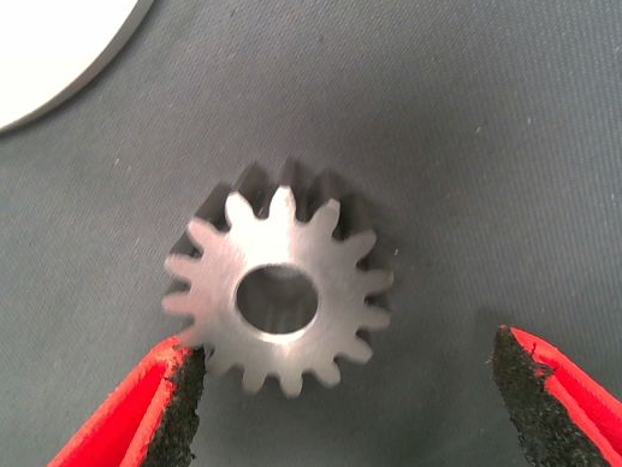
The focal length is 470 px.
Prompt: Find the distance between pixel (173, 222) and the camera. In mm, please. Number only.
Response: 103

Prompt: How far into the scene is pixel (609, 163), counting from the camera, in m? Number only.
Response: 0.099

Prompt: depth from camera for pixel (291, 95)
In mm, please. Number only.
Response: 94

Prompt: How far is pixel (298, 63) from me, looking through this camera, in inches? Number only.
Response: 3.6

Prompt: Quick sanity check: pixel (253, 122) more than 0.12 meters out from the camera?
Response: No.

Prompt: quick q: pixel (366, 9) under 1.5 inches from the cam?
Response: No.

